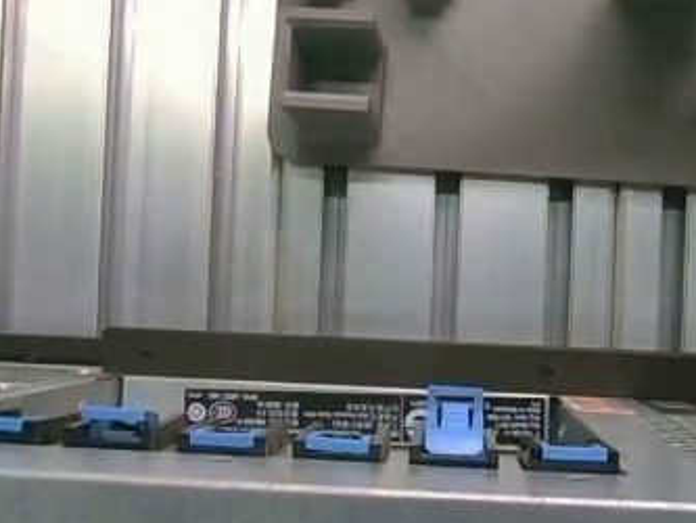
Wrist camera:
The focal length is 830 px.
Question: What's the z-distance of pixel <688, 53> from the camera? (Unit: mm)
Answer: 277 mm, roughly.

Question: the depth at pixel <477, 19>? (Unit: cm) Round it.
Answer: 29 cm from the camera.

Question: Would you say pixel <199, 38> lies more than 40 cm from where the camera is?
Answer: No

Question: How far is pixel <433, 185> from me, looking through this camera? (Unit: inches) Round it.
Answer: Maybe 11 in.

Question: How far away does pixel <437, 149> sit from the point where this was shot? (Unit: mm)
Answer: That's 286 mm.

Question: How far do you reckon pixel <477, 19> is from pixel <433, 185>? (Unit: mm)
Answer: Straight line: 59 mm.

